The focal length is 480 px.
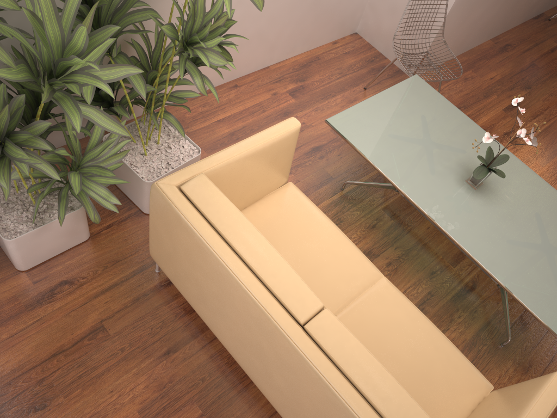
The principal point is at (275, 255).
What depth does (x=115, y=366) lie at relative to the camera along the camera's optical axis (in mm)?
2411

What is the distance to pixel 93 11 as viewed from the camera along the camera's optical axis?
1597 mm

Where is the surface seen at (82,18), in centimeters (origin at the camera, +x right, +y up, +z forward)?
(-77, 96, 194)

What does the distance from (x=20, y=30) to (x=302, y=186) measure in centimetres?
189

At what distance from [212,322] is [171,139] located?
1201mm

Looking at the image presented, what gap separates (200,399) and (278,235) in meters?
0.92

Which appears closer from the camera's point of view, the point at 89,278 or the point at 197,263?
the point at 197,263

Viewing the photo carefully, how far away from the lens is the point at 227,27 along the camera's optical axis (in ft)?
7.60

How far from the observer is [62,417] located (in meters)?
2.24

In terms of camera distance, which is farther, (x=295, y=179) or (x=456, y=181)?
(x=295, y=179)

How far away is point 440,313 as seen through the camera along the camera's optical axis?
3.01 meters

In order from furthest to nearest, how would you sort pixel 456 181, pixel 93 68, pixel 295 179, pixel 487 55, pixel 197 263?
pixel 487 55 → pixel 295 179 → pixel 456 181 → pixel 197 263 → pixel 93 68

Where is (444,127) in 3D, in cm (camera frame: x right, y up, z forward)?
(109, 82, 309)

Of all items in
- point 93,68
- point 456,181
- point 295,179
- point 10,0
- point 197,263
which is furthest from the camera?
point 295,179

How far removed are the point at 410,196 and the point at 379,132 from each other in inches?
19.4

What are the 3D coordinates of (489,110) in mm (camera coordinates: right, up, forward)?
(1910, 1290, 4278)

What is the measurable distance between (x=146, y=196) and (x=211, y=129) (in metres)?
0.89

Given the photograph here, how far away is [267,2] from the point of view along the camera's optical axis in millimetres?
3359

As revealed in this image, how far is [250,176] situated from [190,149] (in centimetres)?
64

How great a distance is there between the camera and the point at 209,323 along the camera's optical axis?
7.85ft

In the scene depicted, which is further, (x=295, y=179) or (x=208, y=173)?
(x=295, y=179)

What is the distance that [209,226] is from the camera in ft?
6.60

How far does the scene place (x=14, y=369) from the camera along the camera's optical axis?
7.55 feet
